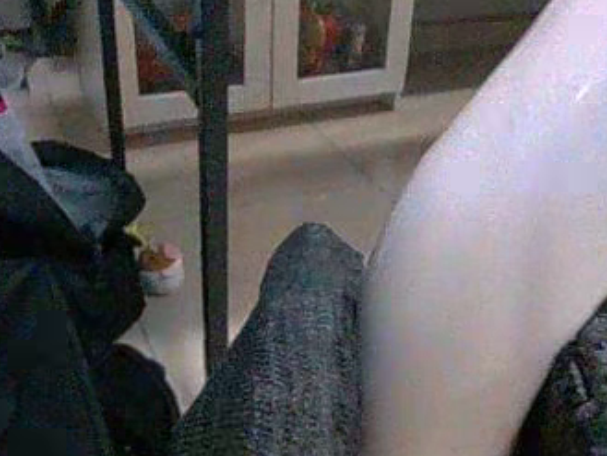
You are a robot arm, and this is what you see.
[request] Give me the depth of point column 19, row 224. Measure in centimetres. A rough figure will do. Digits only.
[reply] 86
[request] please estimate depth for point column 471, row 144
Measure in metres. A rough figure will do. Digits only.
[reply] 0.07
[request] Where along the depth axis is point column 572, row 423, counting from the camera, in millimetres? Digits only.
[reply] 63
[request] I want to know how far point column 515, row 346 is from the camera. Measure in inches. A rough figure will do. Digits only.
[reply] 3
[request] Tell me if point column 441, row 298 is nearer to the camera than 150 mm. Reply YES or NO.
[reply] YES
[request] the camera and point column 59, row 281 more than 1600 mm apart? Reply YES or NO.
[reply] NO
